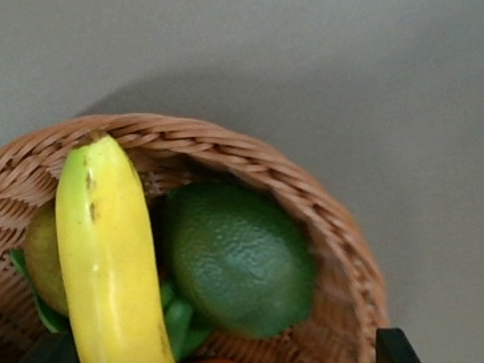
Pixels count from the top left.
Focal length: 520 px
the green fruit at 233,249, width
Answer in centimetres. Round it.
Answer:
6 cm
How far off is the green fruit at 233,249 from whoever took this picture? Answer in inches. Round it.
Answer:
9 in
